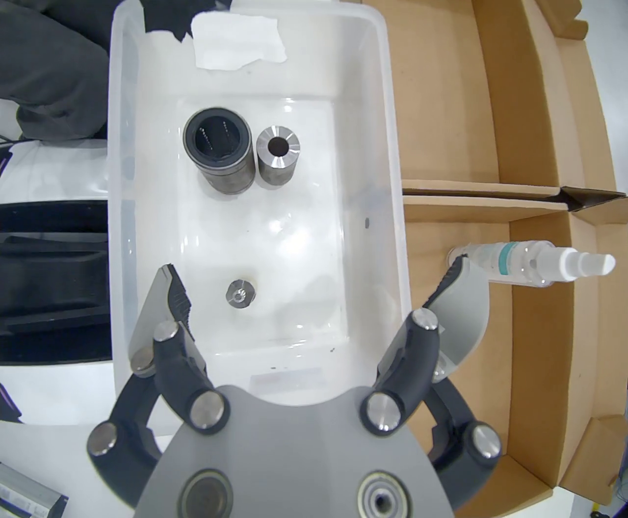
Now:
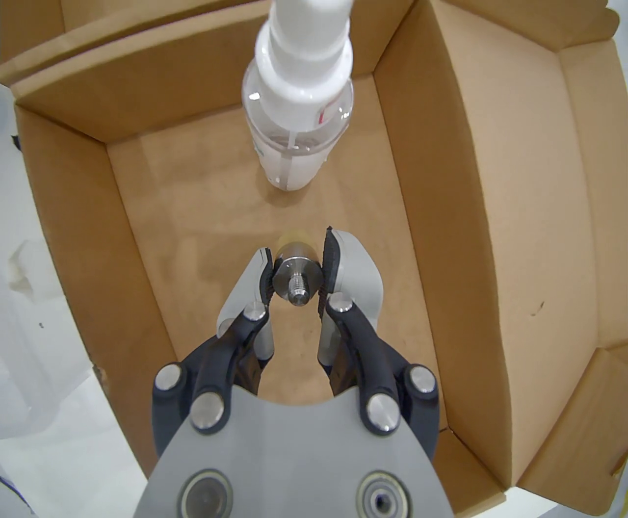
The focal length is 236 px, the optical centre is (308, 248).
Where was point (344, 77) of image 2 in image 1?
[577, 276]
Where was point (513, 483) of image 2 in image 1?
[557, 484]
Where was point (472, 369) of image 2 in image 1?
[540, 409]
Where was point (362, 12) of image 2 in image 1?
[537, 211]
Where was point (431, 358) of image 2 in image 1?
[506, 403]
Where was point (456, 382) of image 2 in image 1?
[523, 419]
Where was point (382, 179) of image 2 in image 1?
[502, 282]
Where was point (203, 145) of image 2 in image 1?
[416, 239]
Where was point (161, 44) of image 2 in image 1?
[463, 206]
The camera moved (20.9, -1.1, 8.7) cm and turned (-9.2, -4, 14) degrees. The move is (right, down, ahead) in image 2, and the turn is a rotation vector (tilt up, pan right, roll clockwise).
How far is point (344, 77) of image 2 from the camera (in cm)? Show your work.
Match in image 1: (577, 276)
Lens distortion: too large to triangulate
Depth by eye ≈ 6.1 cm
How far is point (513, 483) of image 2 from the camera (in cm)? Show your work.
Match in image 1: (557, 484)
Lens distortion: too large to triangulate
Depth by eye ≈ 14.2 cm
